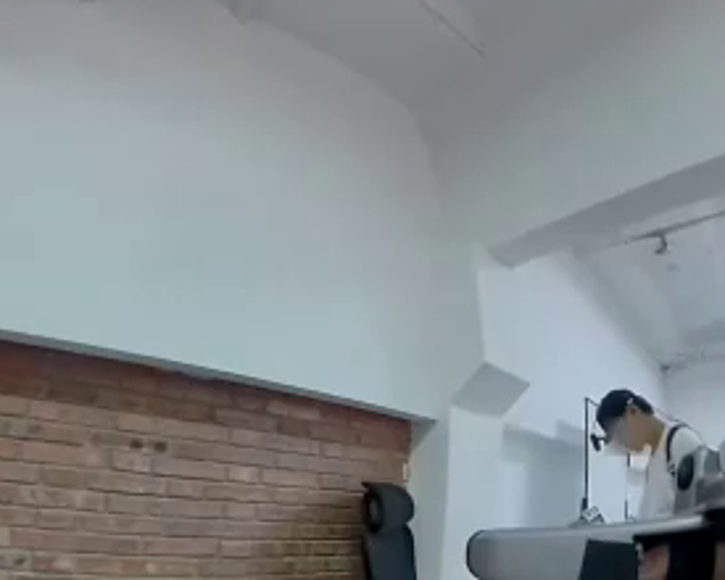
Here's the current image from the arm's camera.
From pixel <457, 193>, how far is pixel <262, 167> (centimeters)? I'd say 102.7 centimeters.
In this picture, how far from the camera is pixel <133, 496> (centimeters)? Maybe 83.6 centimeters.
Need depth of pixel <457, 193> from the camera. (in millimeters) Pixel <457, 193> sits about 2093 millimeters away.
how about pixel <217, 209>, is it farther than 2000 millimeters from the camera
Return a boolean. false
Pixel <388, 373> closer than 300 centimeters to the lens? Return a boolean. true
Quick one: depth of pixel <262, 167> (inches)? Approximately 56.2 inches.
